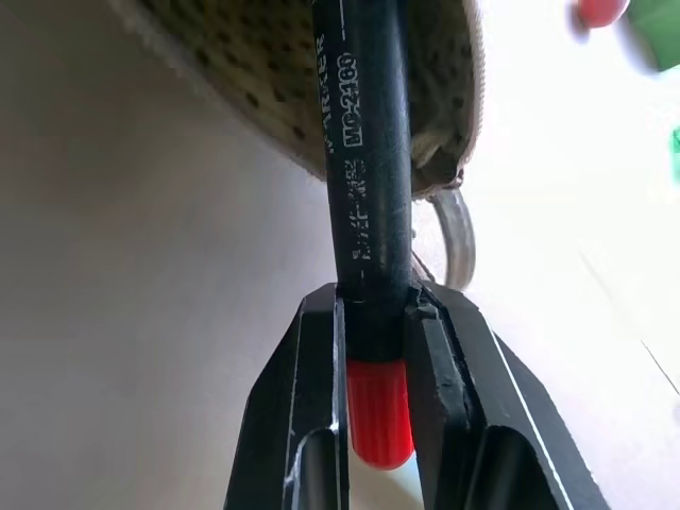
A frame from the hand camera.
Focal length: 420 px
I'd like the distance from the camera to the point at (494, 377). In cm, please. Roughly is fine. 6 centimeters
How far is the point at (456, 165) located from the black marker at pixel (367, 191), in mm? 33 millimeters
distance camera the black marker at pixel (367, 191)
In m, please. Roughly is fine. 0.08 meters
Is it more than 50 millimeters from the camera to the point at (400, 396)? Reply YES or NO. YES
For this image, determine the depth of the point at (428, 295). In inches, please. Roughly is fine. 3 inches
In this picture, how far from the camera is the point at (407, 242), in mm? 86 millimeters
